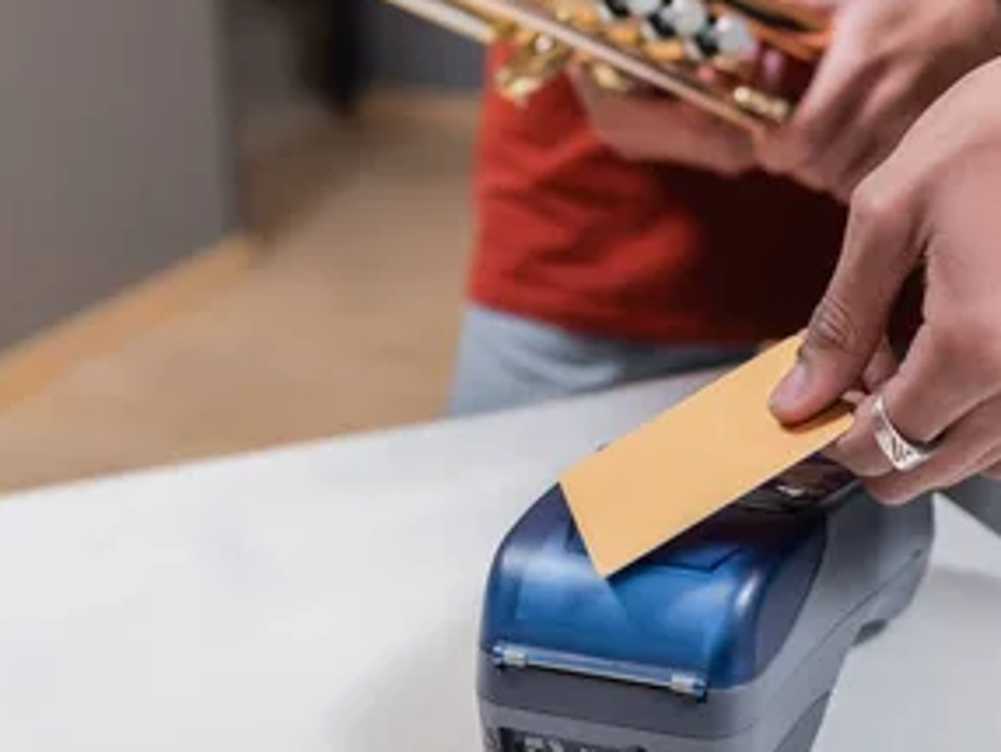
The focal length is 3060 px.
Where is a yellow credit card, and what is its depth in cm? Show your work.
Location: (691, 463)
Endpoints: (579, 529), (841, 403)
Apparent span = sqrt((841 - 579)**2 + (529 - 403)**2) = 291 px
Real span ~ 8.4 cm
Distance = focal length * real span / apparent span = 3060 * 8.4 / 291 = 88.3 cm
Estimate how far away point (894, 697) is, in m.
0.95
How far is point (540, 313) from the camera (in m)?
1.27
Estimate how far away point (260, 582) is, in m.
1.01
